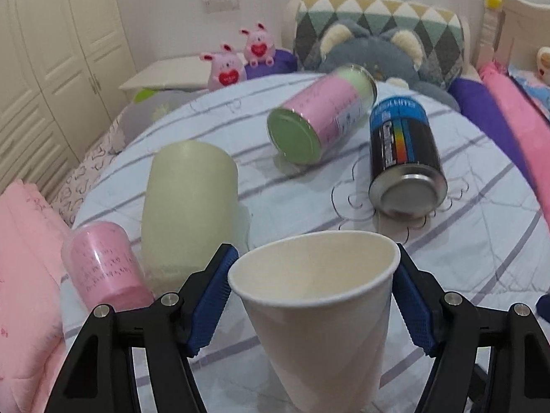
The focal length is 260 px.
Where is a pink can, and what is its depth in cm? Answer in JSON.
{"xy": [321, 115], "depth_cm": 22.9}
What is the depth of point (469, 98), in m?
0.65
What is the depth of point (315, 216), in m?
0.22
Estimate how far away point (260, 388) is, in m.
0.12
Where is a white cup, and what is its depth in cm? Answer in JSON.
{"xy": [321, 327], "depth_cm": 7.2}
